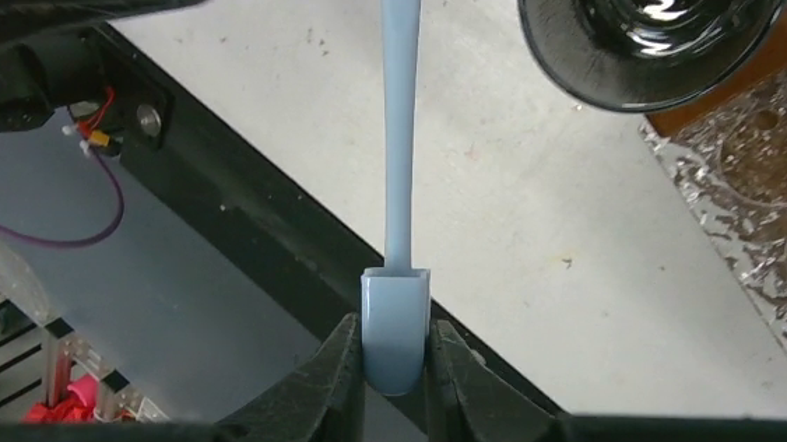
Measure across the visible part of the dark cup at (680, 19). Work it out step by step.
Real size ≈ 7.7 cm
Edge pixels: (522, 19), (776, 19)
Apparent size = 776 − 522 = 254 px
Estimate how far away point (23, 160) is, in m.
0.68
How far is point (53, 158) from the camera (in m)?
0.65
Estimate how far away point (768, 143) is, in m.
0.21
